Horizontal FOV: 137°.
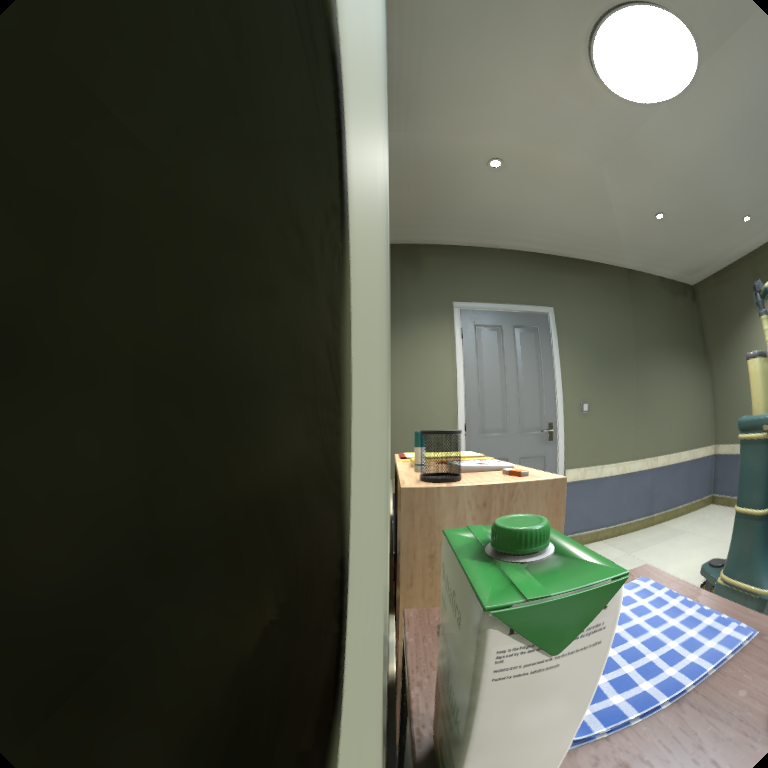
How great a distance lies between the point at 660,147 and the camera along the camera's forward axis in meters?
1.018

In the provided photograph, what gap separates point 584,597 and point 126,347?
25.7cm

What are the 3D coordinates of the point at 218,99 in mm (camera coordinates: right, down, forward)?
(-159, -273, 192)

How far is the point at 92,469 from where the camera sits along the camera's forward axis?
0.394 feet

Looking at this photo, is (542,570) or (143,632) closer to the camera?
(542,570)

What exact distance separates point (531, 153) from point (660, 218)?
135.3cm

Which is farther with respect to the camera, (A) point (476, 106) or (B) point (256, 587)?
(A) point (476, 106)

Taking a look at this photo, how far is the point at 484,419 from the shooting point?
233.0cm

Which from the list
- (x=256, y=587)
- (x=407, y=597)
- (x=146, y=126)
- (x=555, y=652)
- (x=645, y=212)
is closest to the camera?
(x=555, y=652)

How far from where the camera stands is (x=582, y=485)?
7.271ft

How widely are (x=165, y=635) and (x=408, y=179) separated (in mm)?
2227

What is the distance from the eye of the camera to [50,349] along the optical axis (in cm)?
9.4

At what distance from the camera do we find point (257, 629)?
293 millimetres

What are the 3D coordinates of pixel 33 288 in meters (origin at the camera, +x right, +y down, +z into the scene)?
(-0.161, -0.044, 0.078)

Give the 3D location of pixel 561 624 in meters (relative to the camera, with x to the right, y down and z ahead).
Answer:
(0.059, 0.080, 0.074)

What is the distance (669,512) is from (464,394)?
8.395 ft

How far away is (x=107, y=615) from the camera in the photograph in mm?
100

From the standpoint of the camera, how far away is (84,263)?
109 mm

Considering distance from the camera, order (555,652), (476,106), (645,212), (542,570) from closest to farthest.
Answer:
1. (555,652)
2. (542,570)
3. (476,106)
4. (645,212)

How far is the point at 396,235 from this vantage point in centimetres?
242.9

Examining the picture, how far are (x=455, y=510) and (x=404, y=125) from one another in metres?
1.784

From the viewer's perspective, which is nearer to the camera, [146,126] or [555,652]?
[555,652]

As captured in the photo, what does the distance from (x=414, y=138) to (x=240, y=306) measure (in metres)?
1.712
